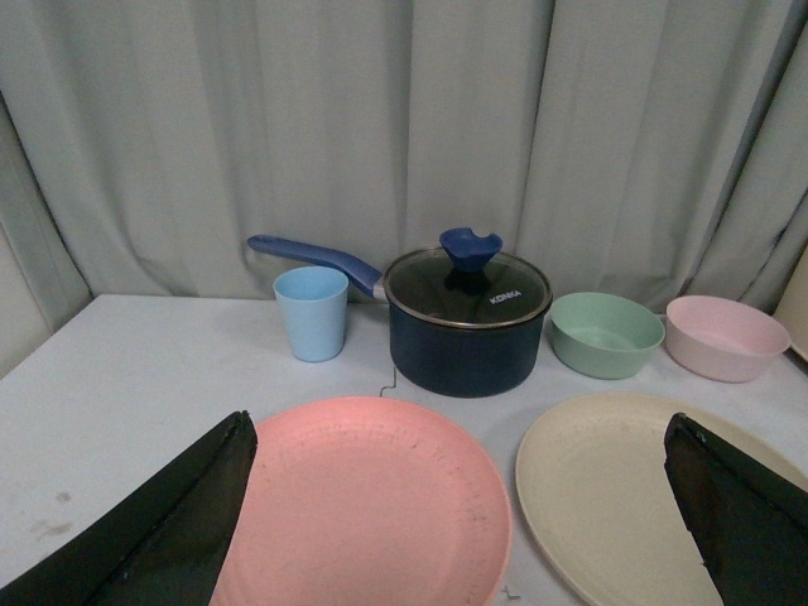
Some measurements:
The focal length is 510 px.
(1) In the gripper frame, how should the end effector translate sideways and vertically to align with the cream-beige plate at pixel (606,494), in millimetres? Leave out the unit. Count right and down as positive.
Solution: 151, 253
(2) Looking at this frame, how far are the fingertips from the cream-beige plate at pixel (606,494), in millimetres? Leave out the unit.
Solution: 352
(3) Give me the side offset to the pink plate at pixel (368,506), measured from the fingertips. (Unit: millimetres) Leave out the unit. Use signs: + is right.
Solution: -36
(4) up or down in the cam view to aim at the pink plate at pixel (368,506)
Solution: down
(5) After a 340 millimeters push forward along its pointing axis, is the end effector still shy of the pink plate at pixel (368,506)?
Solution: No
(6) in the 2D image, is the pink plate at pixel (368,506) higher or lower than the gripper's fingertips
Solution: Lower
